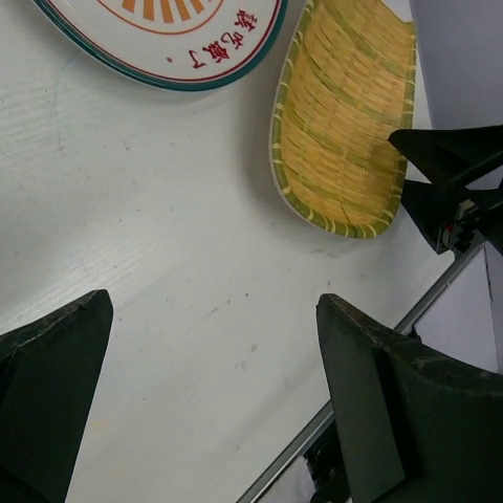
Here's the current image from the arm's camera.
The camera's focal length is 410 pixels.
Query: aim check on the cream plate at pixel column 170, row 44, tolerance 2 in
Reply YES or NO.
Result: YES
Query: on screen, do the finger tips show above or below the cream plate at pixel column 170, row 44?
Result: below
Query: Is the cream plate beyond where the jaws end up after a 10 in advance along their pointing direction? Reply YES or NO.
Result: NO
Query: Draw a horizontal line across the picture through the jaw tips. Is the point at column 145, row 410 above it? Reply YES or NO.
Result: NO
